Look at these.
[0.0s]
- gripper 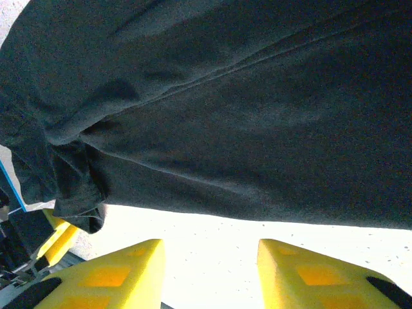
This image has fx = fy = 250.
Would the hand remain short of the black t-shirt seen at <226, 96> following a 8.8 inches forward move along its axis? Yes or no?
no

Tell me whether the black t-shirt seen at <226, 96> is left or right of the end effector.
right

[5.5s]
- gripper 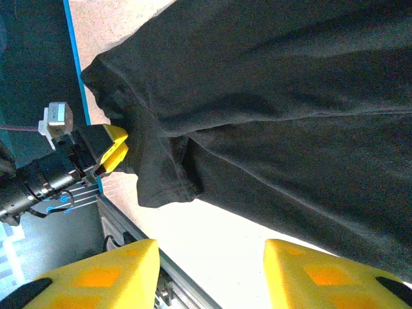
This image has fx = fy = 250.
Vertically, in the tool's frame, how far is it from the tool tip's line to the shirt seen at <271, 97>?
1.0 inches up

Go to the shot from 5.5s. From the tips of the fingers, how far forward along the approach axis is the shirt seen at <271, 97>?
about 5.3 inches

